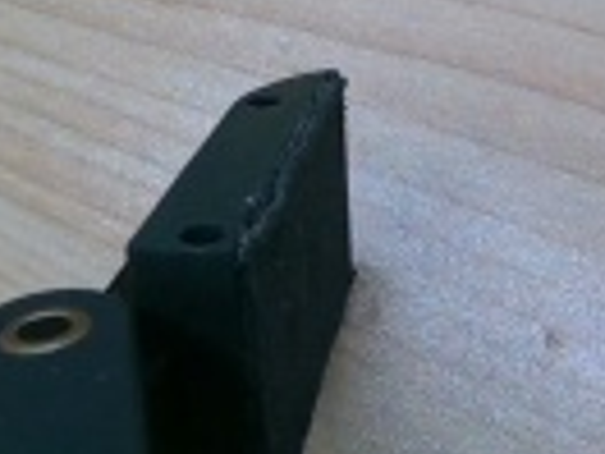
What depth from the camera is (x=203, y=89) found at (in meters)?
0.126

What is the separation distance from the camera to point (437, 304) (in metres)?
0.106

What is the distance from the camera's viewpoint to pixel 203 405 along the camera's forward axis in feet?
0.240

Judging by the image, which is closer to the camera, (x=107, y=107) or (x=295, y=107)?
(x=295, y=107)

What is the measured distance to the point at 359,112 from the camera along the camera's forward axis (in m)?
0.121

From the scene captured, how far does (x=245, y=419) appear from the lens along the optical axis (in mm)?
73

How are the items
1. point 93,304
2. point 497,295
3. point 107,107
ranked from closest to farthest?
1. point 93,304
2. point 497,295
3. point 107,107

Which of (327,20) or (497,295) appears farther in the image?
(327,20)

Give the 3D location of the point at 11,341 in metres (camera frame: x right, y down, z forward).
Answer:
(-0.018, 0.007, 0.070)

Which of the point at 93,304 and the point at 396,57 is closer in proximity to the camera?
the point at 93,304

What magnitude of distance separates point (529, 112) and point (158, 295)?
0.203ft

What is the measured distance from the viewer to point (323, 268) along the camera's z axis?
3.45 inches

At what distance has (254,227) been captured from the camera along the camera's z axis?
7.2cm

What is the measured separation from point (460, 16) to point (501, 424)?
0.177ft

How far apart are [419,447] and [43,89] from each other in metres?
0.065

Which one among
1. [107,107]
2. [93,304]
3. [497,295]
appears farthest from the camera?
[107,107]

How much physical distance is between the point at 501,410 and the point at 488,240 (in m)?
0.019

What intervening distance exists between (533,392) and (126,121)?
0.192 ft

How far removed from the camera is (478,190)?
0.113 metres

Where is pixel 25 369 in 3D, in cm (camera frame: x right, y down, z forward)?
(-1.6, 0.8, 6.7)

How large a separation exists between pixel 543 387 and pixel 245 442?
1.52 inches

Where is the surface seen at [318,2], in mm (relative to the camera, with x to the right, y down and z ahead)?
(2, -29, 131)

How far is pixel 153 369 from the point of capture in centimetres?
7.2
